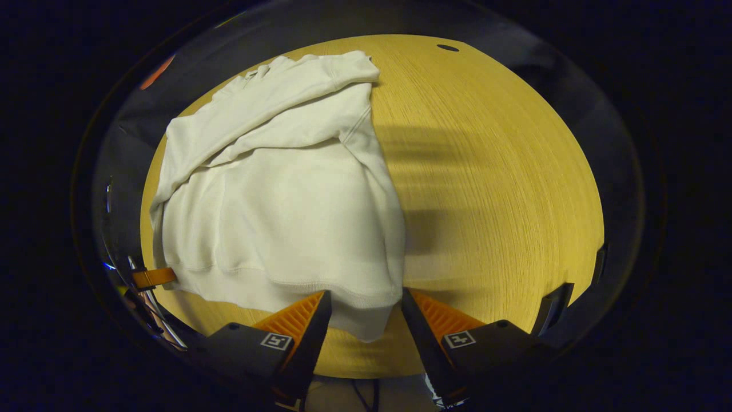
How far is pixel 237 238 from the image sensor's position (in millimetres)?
142

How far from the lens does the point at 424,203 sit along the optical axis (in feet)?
0.498

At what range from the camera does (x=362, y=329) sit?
0.124 metres

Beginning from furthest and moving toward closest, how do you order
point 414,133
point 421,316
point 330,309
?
point 414,133, point 330,309, point 421,316

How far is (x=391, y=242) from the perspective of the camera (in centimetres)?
14.0

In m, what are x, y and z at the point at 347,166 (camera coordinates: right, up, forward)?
(-0.016, 0.042, 0.149)

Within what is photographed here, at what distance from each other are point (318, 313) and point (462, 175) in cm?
17.5

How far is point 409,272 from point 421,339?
0.068m

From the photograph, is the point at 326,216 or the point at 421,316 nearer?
the point at 421,316

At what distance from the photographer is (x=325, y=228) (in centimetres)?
13.9

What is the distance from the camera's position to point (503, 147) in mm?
155

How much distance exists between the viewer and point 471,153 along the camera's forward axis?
15.8 cm

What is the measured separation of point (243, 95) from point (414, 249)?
0.377 meters

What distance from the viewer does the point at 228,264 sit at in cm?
14.2

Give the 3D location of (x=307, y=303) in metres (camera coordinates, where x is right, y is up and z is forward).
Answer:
(-0.043, -0.075, 0.111)

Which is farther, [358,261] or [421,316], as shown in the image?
[358,261]

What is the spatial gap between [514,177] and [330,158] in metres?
0.191

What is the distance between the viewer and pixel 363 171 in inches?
5.85

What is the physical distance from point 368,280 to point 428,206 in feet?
0.278

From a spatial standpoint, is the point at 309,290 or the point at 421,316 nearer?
the point at 421,316

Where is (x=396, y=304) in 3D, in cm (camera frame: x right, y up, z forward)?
(2.4, -8.7, 13.1)

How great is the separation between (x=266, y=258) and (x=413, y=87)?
280mm

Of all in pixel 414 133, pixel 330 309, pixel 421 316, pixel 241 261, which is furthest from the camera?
pixel 414 133
